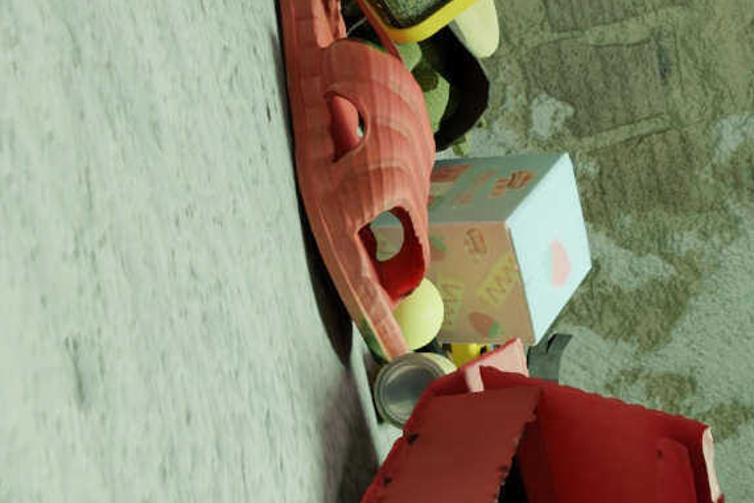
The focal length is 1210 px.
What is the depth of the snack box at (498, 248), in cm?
69.4
